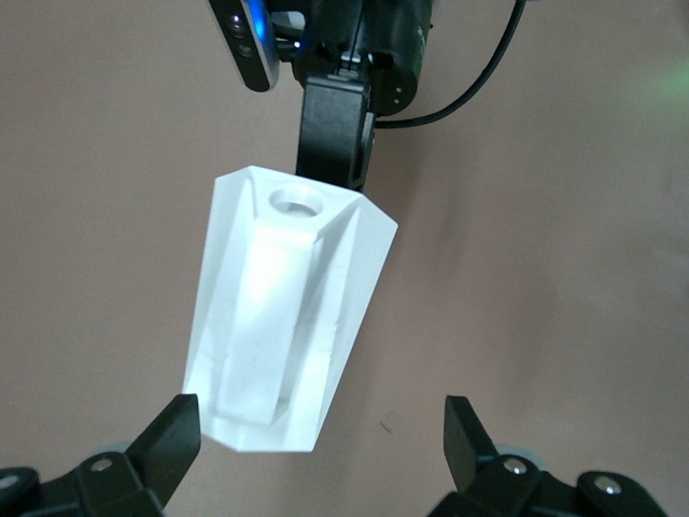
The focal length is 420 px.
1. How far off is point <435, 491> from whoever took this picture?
53.1 centimeters.
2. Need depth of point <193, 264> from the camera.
50.8 centimeters.
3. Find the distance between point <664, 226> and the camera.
54.3 centimeters.
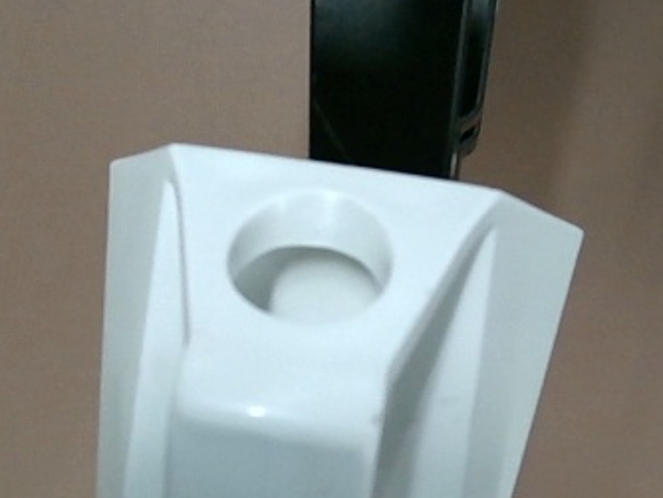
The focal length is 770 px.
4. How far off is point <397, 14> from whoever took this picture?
13.5 centimeters.
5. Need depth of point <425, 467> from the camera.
11.2 centimeters.
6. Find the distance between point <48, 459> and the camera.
48.3 centimeters.
